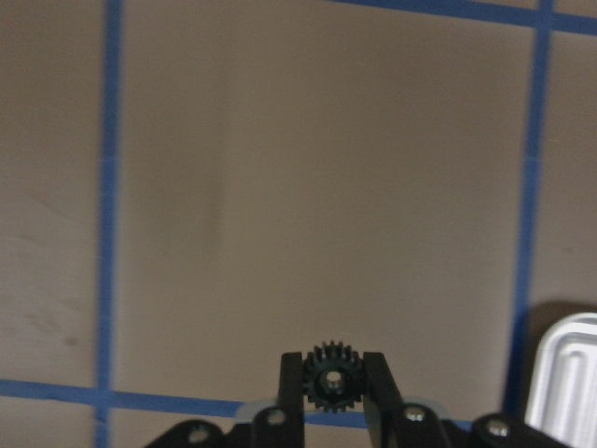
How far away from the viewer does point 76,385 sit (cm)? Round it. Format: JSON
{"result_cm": 25}
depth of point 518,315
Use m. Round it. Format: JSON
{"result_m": 0.25}
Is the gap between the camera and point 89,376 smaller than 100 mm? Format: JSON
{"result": false}
